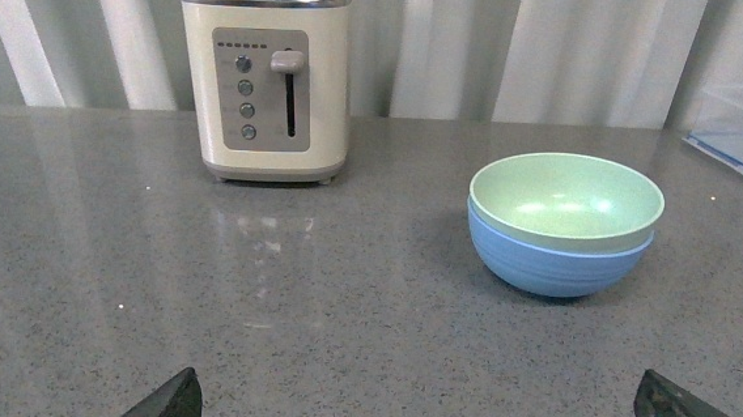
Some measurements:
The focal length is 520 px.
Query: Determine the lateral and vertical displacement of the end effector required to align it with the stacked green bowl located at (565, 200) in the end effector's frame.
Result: 6.4 in to the right, then 3.7 in down
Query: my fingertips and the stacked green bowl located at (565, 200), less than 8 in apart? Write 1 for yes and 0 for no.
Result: 0
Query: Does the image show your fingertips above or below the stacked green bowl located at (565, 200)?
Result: below
